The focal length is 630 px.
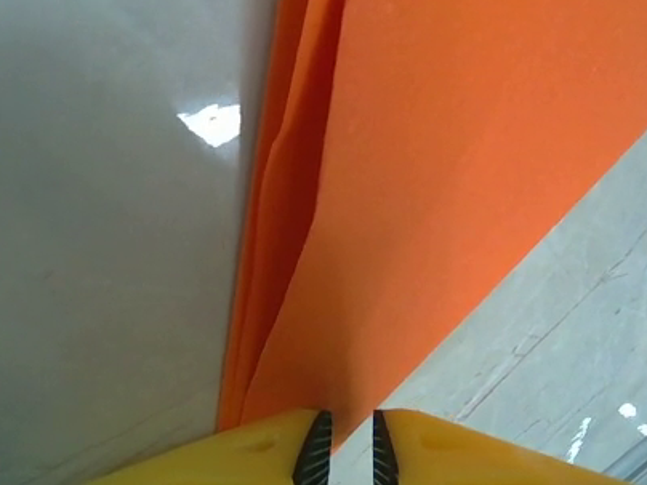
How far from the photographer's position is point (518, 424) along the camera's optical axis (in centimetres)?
13.4

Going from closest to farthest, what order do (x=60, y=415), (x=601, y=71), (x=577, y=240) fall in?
(x=60, y=415)
(x=601, y=71)
(x=577, y=240)

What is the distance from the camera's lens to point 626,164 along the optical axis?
0.111m

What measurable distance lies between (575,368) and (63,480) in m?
0.107

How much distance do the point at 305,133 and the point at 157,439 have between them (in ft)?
0.135

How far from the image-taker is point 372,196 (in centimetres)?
7.7

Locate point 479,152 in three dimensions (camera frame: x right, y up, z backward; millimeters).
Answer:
(21, 12, -85)

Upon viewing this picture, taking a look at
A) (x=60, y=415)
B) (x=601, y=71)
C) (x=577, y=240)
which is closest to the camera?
(x=60, y=415)

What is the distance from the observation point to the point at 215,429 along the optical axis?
0.083 meters

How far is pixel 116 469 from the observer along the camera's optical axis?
0.077 m

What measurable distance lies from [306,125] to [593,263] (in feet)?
0.254

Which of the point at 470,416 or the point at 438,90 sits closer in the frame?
the point at 438,90

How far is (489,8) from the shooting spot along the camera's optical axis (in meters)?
0.074

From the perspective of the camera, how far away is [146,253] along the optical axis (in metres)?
0.065

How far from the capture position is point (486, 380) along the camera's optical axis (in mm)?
118

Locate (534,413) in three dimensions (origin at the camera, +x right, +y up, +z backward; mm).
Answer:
(46, -37, -137)

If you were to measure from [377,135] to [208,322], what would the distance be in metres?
0.029

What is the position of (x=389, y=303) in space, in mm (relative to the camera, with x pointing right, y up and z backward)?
(9, -8, -89)

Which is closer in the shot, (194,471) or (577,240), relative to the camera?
(194,471)

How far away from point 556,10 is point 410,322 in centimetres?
4.8

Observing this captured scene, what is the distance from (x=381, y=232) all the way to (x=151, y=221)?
3.1 centimetres

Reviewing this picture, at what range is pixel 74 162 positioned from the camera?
0.185 feet

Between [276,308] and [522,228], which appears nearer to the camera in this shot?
[276,308]
